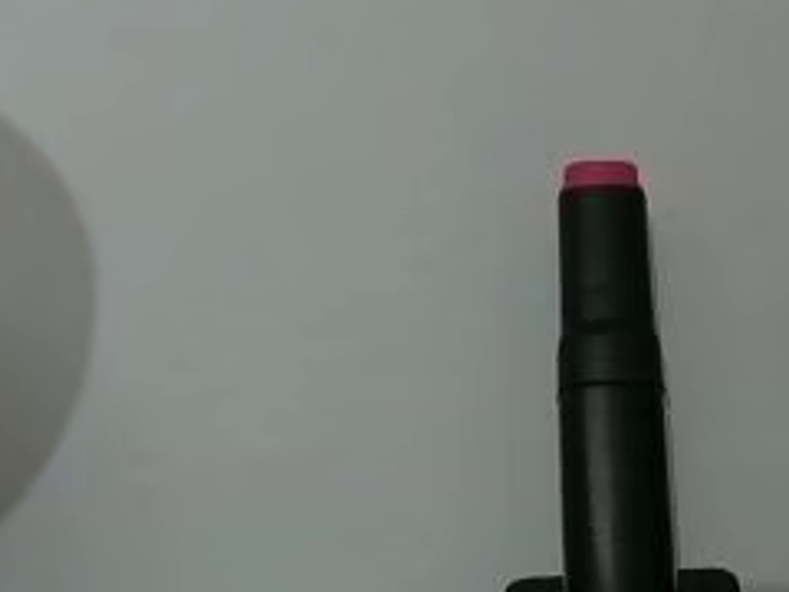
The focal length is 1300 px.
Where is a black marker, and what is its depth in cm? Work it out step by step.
Pixel: (606, 429)
Edges: (563, 517), (672, 511)
Apparent span = √((672 - 563)² + (517 - 511)²) = 109 px
True span ≈ 1.4 cm
Depth = focal length × true span / apparent span = 1300 × 1.4 / 109 = 16.7 cm
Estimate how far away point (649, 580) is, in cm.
15.6
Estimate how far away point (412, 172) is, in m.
0.240
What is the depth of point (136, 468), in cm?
21.6
